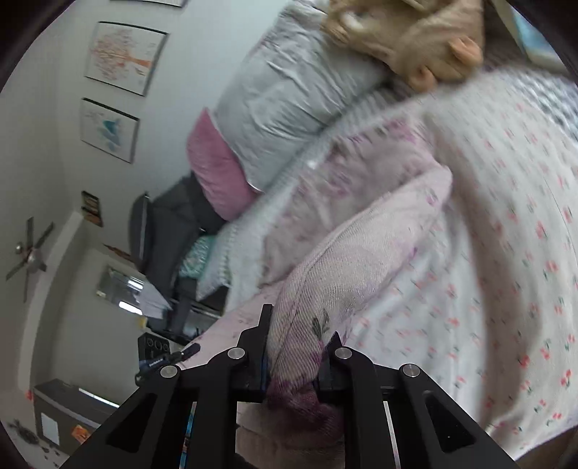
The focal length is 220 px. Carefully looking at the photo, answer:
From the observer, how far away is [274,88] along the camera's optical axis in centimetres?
75.2

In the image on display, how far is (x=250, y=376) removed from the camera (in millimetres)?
74

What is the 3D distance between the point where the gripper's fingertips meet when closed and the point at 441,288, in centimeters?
20.7

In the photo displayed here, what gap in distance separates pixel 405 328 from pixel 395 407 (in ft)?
0.63

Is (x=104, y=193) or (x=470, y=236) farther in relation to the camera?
(x=104, y=193)

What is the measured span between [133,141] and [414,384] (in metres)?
2.07

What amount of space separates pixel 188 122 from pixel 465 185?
1.55 meters

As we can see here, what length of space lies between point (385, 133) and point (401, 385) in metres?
0.47

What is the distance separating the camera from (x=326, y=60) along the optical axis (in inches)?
23.34

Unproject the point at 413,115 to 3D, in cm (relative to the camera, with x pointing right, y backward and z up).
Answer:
(28.1, -38.2, 30.8)

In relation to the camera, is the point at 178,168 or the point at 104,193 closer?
the point at 178,168

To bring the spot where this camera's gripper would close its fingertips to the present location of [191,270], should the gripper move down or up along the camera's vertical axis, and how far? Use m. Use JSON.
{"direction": "down", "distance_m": 0.117}

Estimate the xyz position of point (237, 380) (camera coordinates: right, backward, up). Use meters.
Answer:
(-0.020, -0.072, -0.049)

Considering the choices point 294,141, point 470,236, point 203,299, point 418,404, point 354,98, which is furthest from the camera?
point 203,299

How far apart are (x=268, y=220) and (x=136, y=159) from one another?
1575 mm

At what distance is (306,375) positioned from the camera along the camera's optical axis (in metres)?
0.08

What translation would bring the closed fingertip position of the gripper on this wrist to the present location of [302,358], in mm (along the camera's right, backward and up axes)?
(4, 43, -9)

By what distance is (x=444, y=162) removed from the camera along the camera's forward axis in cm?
29.1

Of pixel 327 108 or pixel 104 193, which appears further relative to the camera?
pixel 104 193

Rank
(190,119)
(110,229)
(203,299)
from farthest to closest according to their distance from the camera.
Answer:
(110,229) > (203,299) > (190,119)

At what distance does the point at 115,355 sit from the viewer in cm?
226.8

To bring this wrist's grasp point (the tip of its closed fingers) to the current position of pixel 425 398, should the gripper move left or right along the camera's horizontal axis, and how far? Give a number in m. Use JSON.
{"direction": "right", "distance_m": 0.049}

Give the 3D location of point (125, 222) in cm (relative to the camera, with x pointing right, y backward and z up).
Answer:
(-208.8, -224.1, 34.9)

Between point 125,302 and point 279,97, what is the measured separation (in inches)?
140.03

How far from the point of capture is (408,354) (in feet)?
0.69

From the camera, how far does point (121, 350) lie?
235.4 cm

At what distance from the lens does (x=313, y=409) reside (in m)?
0.07
